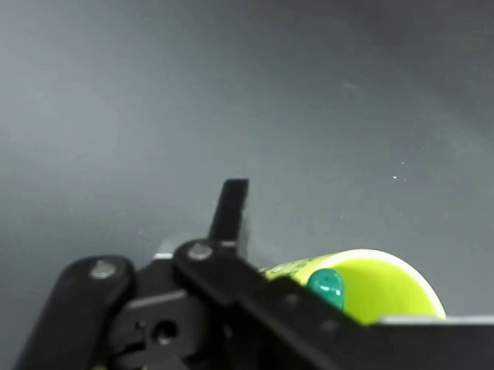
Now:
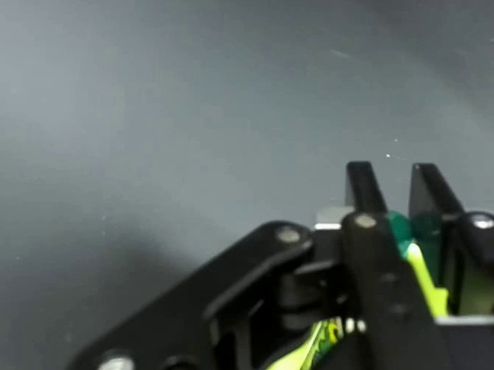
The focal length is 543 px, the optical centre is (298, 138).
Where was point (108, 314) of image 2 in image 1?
hidden
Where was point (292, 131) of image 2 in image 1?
[305, 157]
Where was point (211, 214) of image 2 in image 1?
hidden
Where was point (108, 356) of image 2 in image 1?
on the gripper
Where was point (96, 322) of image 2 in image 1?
hidden
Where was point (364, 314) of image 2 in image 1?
on the gripper
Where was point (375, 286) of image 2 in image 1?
on the gripper
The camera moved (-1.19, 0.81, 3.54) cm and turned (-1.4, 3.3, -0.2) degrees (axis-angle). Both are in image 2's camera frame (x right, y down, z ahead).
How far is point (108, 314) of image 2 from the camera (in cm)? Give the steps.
In image 1: hidden, so can't triangulate
Depth: about 23.2 cm
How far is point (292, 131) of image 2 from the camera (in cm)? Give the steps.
In image 1: (305, 157)
Lens distortion: small
Corrected for the turn = (305, 157) rotated by (1.4, -3.3, 0.2) degrees = (274, 144)
Shift in x = 274 - 292 = -18 px
Pixels from centre = 274 - 298 = -24 px
Depth = (focal length * move right - pixels from centre * move ahead) / shift = (543 * (-1.19) - (-24) * 3.54) / (-18) = (-646.17 - (-84.96)) / (-18) = -561.21 / (-18) = 31.2 cm
